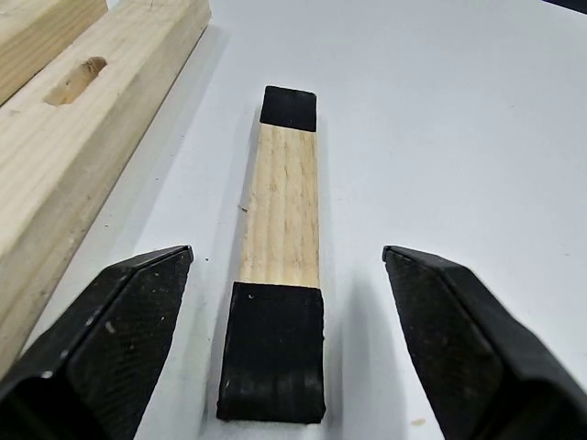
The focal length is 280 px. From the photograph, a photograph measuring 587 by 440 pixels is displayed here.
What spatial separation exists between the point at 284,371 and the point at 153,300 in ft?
0.137

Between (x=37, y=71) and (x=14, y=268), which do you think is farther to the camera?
(x=37, y=71)

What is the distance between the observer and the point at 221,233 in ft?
0.363

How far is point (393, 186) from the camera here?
137mm

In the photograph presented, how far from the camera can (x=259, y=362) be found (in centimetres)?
8.0

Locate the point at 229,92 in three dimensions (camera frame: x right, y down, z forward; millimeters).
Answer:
(-33, -81, 155)

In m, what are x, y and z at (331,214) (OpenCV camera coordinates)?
(0.019, -0.011, 0.124)

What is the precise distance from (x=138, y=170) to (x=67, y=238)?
4.2 centimetres

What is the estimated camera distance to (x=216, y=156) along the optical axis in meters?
0.130

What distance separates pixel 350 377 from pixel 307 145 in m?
0.096

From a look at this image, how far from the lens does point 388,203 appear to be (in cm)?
13.0

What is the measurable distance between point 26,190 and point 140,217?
3.6 centimetres

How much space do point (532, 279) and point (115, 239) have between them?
0.172 m

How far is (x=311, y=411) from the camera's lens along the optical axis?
7.6 centimetres

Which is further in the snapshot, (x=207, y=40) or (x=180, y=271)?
(x=207, y=40)

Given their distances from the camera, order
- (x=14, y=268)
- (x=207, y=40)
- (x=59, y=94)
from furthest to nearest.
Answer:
(x=207, y=40)
(x=59, y=94)
(x=14, y=268)

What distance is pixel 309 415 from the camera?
0.076m

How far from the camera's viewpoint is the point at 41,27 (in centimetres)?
12.7

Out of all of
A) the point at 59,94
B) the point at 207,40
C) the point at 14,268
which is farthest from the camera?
the point at 207,40

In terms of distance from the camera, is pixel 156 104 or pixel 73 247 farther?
pixel 156 104

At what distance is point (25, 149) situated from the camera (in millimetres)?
89

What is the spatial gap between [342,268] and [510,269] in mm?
76

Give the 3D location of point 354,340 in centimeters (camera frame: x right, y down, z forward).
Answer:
(2.2, 3.5, 9.6)
